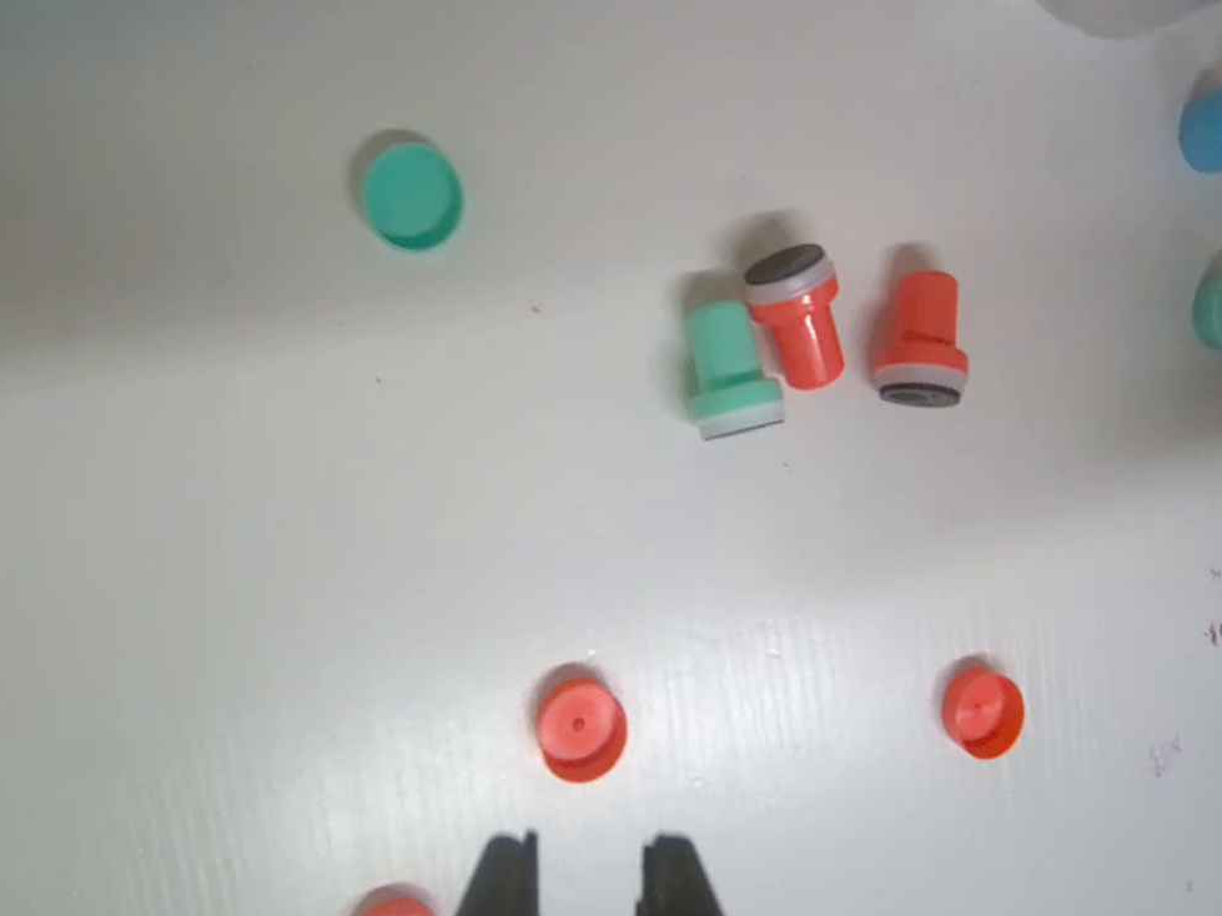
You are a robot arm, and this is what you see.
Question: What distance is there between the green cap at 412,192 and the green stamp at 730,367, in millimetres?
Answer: 97 millimetres.

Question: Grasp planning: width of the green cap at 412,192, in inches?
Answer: 1.0 inches.

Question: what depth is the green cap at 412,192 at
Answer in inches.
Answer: 8.7 inches.

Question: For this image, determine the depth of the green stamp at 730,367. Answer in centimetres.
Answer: 23.3 centimetres.

